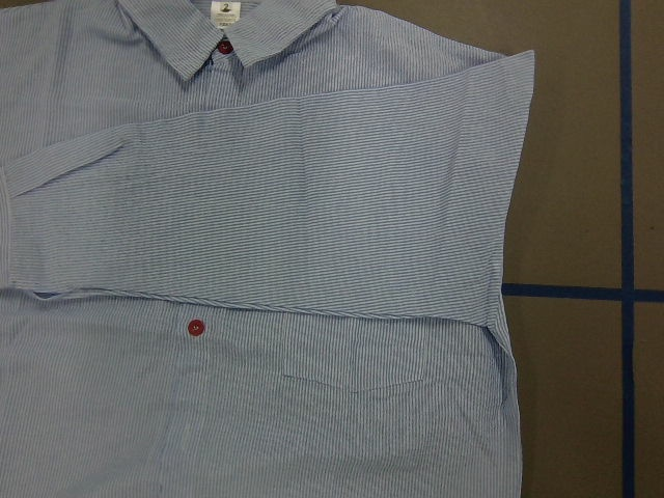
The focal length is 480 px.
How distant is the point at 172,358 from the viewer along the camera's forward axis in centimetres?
38.9

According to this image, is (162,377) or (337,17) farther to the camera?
(337,17)

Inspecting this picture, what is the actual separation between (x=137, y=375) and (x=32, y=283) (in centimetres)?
11.4

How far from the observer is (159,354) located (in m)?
0.389

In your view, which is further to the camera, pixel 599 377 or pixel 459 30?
pixel 459 30

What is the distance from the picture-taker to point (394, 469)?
1.242 feet

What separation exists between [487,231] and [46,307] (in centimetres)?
36.3

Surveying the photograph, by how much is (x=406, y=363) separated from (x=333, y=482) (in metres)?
0.109

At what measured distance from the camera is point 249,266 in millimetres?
393

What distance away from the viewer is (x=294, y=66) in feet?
1.363

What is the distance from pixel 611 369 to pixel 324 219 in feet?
0.868

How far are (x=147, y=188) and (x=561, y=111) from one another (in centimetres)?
35.8

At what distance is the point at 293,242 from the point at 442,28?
0.755 ft

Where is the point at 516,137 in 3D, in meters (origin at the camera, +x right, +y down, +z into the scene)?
(0.147, -0.089, 0.386)

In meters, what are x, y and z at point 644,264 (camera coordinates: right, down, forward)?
(0.259, 0.014, 0.399)

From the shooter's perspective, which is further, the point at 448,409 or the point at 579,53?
the point at 579,53

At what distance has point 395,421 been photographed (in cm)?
37.9

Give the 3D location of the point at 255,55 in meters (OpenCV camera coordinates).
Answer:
(-0.065, -0.160, 0.400)

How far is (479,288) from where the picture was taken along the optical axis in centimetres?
38.3

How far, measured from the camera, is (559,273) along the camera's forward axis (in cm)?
39.8

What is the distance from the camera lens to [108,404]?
383mm
